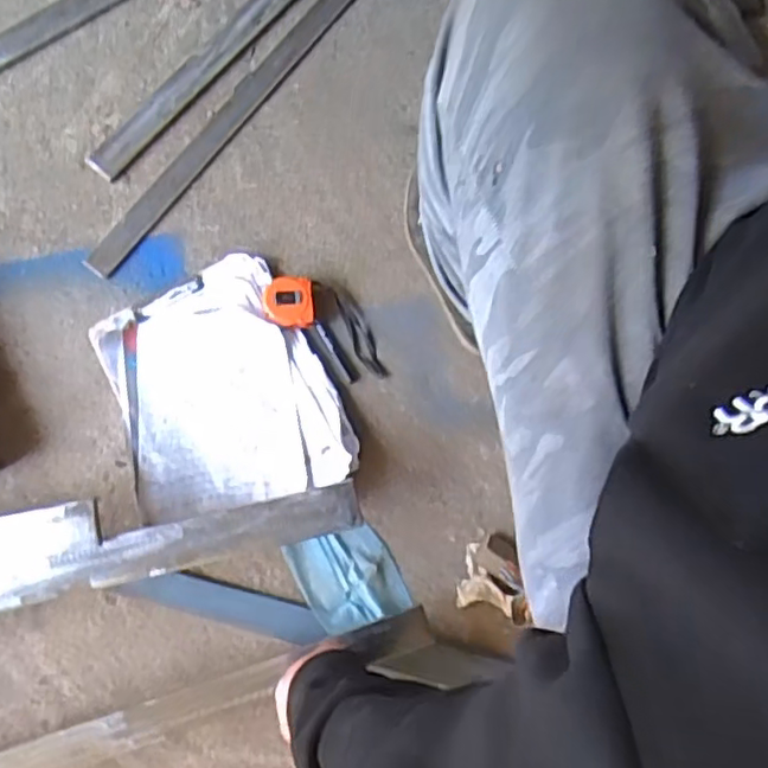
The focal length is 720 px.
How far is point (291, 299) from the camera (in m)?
0.869
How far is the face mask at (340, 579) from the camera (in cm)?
80.6
